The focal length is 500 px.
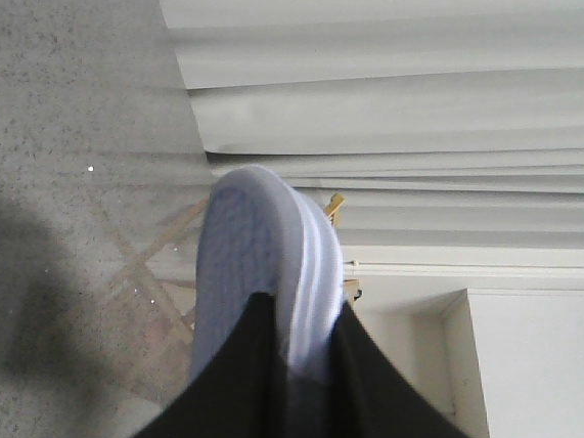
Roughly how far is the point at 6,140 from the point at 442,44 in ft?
1.939

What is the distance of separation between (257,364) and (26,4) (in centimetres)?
36.0

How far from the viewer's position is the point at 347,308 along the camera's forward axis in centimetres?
10.8

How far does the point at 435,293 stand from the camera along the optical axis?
1.703 m

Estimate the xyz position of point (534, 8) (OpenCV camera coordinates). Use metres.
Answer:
(0.320, -0.277, 0.653)

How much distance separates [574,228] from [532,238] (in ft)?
0.326

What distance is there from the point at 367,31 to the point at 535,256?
96.4 cm

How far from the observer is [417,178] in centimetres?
109.1

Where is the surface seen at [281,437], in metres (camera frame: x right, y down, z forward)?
(-0.002, 0.037, 0.088)

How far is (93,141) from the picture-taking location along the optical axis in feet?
1.525

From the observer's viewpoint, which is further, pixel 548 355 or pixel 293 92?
pixel 548 355

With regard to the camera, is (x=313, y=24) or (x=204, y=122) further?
(x=204, y=122)

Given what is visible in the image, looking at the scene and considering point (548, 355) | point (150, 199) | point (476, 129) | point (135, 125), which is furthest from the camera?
point (548, 355)

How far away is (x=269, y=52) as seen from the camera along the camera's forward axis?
0.744 m

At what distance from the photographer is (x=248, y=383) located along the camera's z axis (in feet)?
0.260

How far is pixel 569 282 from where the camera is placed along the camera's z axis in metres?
1.549

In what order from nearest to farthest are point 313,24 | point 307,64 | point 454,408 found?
point 313,24 < point 307,64 < point 454,408

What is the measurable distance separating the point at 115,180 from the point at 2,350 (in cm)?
21.9

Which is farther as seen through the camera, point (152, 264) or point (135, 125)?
point (152, 264)

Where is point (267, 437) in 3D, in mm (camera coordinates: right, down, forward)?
(-4, 38, 91)

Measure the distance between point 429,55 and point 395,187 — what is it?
41.7 cm

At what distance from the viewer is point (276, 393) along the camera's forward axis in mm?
91

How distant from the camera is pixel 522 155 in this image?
97.2 cm
